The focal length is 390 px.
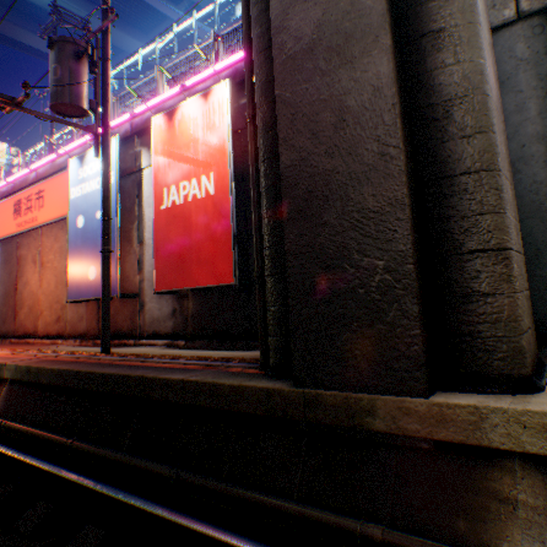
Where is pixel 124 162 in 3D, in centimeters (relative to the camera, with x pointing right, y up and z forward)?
(-437, 333, 1170)

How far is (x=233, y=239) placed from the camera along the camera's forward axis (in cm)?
803

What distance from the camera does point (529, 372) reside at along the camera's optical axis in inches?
142

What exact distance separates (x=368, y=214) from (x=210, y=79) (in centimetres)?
795

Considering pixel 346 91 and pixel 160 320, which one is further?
pixel 160 320

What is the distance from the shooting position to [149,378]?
613cm

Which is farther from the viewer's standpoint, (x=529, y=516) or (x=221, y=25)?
(x=221, y=25)

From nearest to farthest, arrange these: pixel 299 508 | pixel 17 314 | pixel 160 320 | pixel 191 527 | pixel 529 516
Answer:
pixel 529 516 → pixel 191 527 → pixel 299 508 → pixel 160 320 → pixel 17 314

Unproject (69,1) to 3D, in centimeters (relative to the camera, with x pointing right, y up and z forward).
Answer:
(-1959, 2628, 3722)

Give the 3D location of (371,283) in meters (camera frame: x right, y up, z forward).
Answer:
(1.00, -0.09, 3.96)

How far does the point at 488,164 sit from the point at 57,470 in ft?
19.6

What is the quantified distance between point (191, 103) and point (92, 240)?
5.05 meters

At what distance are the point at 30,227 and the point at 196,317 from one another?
379 inches

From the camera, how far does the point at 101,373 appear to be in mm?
6945

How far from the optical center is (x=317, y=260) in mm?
4361

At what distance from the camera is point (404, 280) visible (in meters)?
3.74

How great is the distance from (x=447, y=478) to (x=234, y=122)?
7.99 metres

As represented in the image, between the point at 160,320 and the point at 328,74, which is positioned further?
the point at 160,320

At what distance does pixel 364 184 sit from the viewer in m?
4.00

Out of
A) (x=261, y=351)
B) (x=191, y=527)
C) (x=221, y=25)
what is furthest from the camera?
(x=221, y=25)

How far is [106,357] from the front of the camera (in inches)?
343

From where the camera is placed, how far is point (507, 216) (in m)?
3.71

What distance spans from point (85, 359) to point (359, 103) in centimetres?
762
